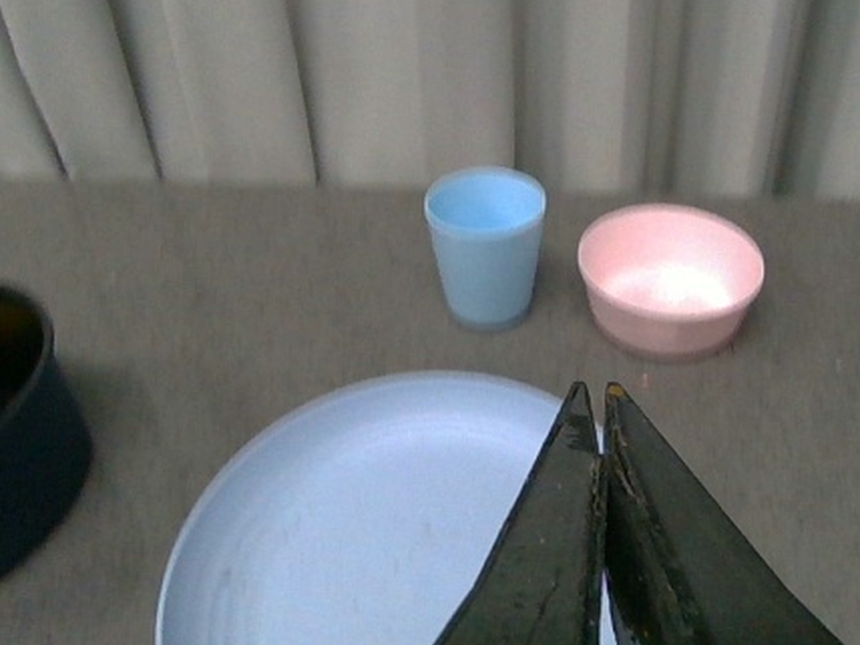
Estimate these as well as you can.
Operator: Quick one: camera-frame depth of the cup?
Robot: It's 0.549 metres away.
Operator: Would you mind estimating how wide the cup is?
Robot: 0.065 metres, roughly.
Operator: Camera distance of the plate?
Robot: Roughly 0.381 metres.
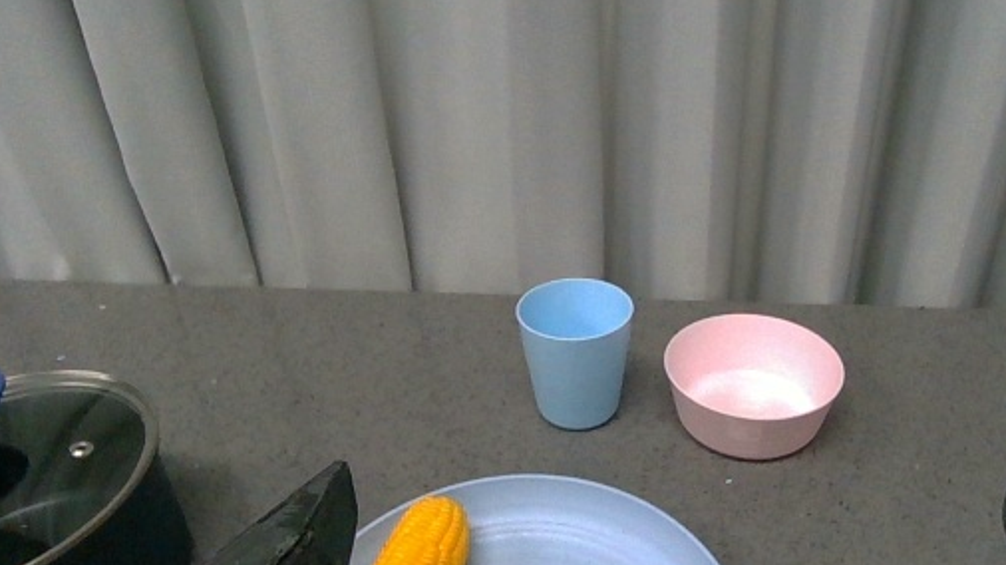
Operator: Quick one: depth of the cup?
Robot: It's 0.562 metres away.
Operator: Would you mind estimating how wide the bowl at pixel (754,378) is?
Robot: 0.113 metres, roughly.
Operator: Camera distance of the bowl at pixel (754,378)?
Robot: Roughly 0.579 metres.
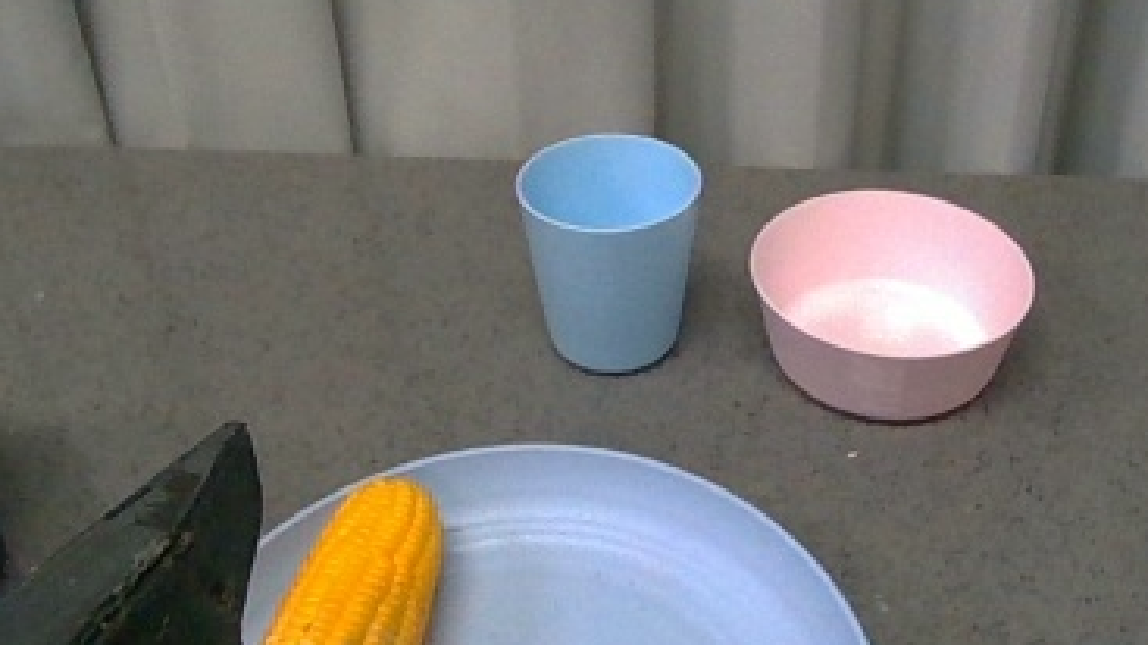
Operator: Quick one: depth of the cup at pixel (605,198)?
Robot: It's 0.560 metres away.
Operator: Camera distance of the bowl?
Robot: Roughly 0.575 metres.
